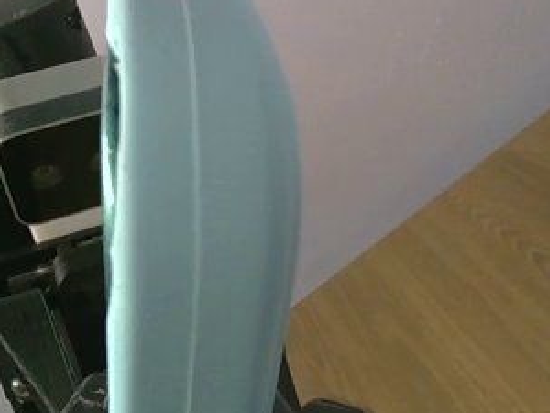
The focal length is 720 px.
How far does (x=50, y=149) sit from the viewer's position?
19.2cm

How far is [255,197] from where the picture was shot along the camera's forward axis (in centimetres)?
5.3

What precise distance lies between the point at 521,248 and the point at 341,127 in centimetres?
23.9

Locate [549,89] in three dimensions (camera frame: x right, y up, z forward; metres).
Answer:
(0.306, 0.134, 0.849)

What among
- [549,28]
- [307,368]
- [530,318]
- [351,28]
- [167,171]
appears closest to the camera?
[167,171]

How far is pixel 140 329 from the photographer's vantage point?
2.12 inches

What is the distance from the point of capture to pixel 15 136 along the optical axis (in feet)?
0.602

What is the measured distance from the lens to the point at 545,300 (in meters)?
0.595

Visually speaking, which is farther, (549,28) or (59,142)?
(549,28)

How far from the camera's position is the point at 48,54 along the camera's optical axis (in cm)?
26.7

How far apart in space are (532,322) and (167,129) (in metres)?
0.580

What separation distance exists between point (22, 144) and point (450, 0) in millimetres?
685

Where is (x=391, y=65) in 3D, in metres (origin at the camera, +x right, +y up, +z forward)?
(0.124, 0.154, 0.798)

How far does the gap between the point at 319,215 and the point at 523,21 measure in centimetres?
30.7

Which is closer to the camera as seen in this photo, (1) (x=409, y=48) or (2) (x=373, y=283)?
(2) (x=373, y=283)

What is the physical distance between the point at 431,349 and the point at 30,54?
46.1cm

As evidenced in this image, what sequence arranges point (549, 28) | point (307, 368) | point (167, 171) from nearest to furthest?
point (167, 171), point (307, 368), point (549, 28)

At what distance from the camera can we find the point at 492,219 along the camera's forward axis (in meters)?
0.713

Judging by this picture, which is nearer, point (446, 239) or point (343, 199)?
point (446, 239)

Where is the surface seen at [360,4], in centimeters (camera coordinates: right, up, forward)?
(8.9, 21.4, 76.7)

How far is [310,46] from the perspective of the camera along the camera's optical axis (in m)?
0.769

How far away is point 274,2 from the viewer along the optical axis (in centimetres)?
74.4
